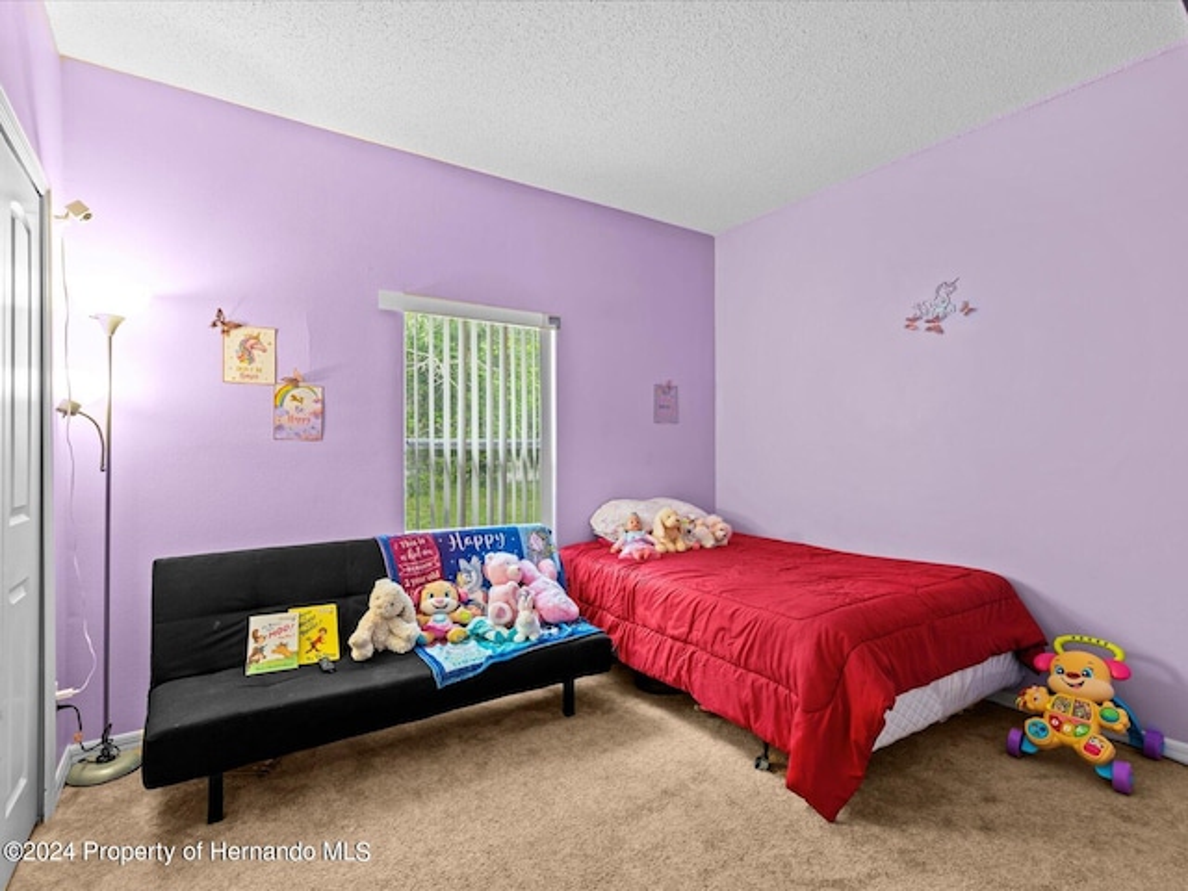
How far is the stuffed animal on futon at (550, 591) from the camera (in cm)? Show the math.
Endpoints: (526, 559), (560, 624)
Actual span ~ 35.6 cm
Apparent span = sqrt((560 - 526)**2 + (624 - 559)**2) = 73 px
Focal length ~ 600 px
Distance from the camera = focal length * actual span / apparent span = 600 * 35.6 / 73 = 292.6 cm
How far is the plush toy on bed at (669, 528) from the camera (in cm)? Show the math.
Endpoints: (669, 507), (669, 553)
Actual span ~ 26.2 cm
Apparent span = 553 - 507 = 46 px
Distance from the camera = focal length * actual span / apparent span = 600 * 26.2 / 46 = 341.7 cm
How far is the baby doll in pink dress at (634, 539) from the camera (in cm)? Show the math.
Endpoints: (634, 513), (634, 561)
Actual span ~ 27.5 cm
Apparent span = 561 - 513 = 48 px
Distance from the camera = focal length * actual span / apparent span = 600 * 27.5 / 48 = 343.8 cm
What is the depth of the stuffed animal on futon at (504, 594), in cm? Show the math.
Endpoints: (502, 551), (502, 627)
Actual span ~ 36.3 cm
Apparent span = 627 - 551 = 76 px
Distance from the camera = focal length * actual span / apparent span = 600 * 36.3 / 76 = 286.6 cm
